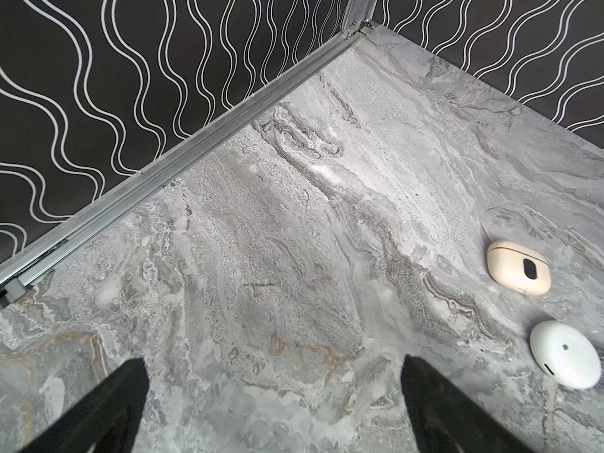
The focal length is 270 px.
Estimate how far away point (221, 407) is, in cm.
18.8
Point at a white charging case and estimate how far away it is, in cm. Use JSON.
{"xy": [519, 270], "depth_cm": 24.9}
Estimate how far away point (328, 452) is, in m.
0.184
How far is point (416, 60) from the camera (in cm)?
44.1
